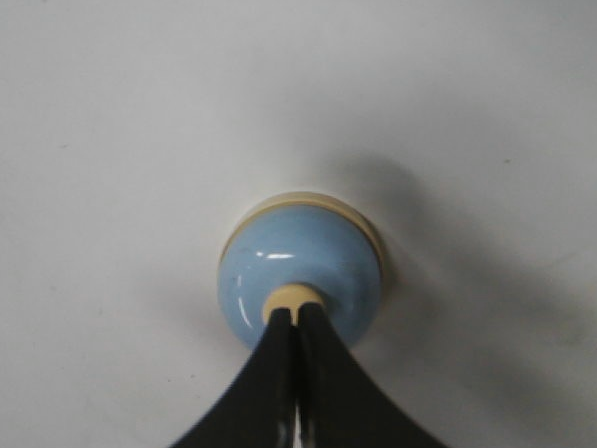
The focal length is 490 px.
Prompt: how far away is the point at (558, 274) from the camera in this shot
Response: approx. 19.0 cm

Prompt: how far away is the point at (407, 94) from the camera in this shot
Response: approx. 17.7 cm

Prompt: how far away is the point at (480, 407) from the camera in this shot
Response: approx. 20.3 cm

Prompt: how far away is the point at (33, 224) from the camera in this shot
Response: approx. 19.5 cm

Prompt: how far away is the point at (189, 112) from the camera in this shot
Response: approx. 18.3 cm

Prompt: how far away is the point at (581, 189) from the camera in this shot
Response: approx. 18.2 cm

